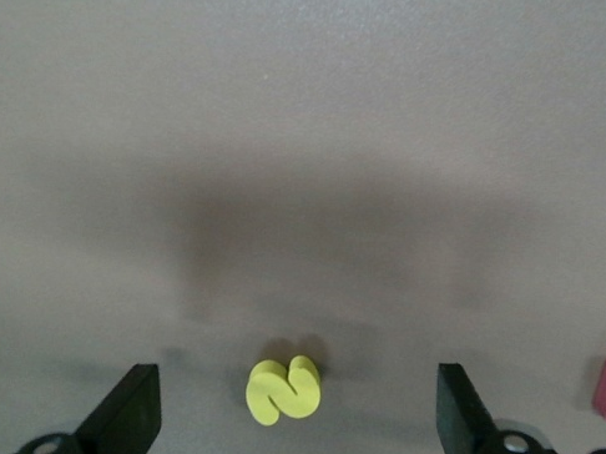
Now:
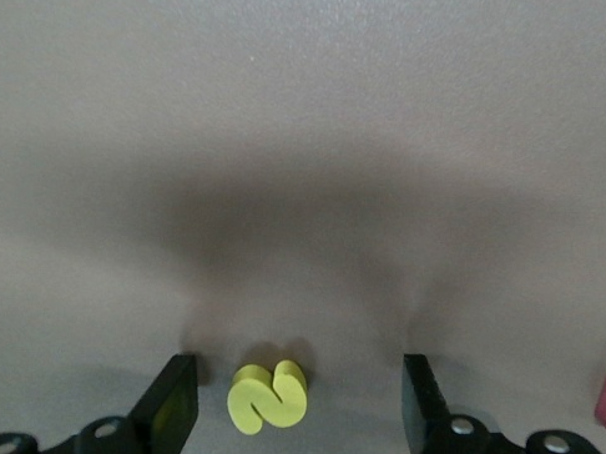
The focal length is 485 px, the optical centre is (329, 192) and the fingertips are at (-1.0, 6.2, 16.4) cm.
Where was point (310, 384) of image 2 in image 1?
[323, 377]
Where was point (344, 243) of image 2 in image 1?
[353, 245]
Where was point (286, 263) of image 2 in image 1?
[297, 264]
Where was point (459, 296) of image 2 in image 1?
[463, 294]
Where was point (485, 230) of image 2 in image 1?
[485, 231]
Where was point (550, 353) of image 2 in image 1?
[549, 346]
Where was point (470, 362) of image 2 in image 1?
[474, 356]
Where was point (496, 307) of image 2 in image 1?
[498, 304]
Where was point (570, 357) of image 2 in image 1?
[567, 350]
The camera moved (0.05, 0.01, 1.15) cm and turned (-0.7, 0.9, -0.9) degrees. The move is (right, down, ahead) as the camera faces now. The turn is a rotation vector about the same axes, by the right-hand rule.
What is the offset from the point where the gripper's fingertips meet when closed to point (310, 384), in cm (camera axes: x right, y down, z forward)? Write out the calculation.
Match in image 1: (323, 377)
Lens distortion: small, but the point shifts too little to triangulate reliably
Depth ~ 15.6 cm
Right of the camera = (x - centre x) * depth / focal length = (310 - 329) * 15.6 / 485 = -0.6 cm
Down from the camera = (y - centre y) * depth / focal length = (384 - 192) * 15.6 / 485 = 6.2 cm
Offset = (right, down, depth) - fingertips = (-0.6, 6.2, 15.6) - (-1.0, 6.2, 16.4) = (0.4, 0.0, -0.8) cm
Between the fingers? yes
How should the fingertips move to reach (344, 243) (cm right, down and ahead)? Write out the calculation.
Match in image 1: (353, 245)
Lens distortion: small
With the camera's turn undone = (353, 245) rotated by (0.7, -0.9, 0.9) degrees = (345, 239)
Parallax in y = 239 - 243 = -4 px, too small to triangulate
Depth ~ 14.4 cm
Right of the camera = (x - centre x) * depth / focal length = (344 - 329) * 14.4 / 485 = 0.4 cm
Down from the camera = (y - centre y) * depth / focal length = (243 - 192) * 14.4 / 485 = 1.5 cm
Offset = (right, down, depth) - fingertips = (0.4, 1.5, 14.4) - (-1.0, 6.2, 16.4) = (1.4, -4.7, -2.0) cm
Between the fingers? no
